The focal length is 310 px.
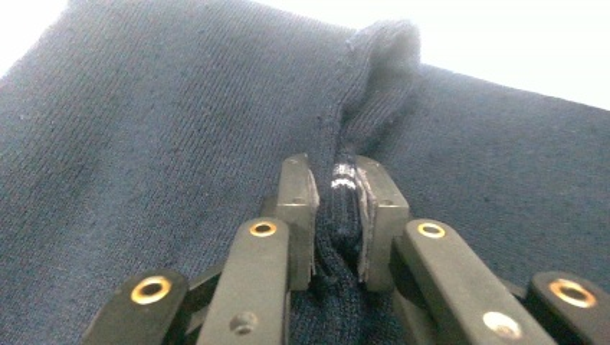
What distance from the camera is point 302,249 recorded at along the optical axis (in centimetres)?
8.2

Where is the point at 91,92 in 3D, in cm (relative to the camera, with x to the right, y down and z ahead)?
(-9.1, -3.4, 13.2)

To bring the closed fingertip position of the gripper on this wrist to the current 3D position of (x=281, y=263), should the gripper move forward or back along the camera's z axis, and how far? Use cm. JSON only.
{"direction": "back", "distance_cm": 4.9}

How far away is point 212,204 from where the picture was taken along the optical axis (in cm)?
11.1

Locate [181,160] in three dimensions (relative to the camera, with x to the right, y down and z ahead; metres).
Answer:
(-0.046, -0.005, 0.118)

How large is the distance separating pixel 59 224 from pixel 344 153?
101 mm

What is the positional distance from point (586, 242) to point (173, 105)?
0.16 meters

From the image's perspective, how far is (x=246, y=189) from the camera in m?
0.11

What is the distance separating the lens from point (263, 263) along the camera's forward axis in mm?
63

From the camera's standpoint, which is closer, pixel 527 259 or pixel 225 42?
pixel 527 259

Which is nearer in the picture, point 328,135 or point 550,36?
point 328,135

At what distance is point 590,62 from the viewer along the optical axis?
16.0 cm

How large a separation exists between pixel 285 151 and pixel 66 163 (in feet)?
0.27

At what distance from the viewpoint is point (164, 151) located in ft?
0.39

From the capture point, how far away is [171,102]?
0.13 meters

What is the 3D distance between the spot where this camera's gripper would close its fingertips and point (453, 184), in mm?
46

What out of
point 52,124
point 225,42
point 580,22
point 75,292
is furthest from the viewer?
point 580,22

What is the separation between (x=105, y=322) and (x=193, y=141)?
0.08m

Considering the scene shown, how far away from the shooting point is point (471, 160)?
12.0 cm

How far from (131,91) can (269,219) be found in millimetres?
102

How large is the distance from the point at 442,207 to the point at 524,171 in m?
0.04

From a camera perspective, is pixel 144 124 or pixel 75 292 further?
pixel 144 124

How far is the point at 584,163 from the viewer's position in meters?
0.12

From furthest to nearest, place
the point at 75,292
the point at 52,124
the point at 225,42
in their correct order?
the point at 225,42, the point at 52,124, the point at 75,292

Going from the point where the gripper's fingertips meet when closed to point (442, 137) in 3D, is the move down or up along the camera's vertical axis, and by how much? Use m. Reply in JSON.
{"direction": "up", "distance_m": 0.021}

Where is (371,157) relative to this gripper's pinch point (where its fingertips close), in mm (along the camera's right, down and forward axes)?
(17, -12, 9)

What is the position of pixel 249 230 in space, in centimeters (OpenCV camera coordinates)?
(-1.3, 1.4, 7.3)
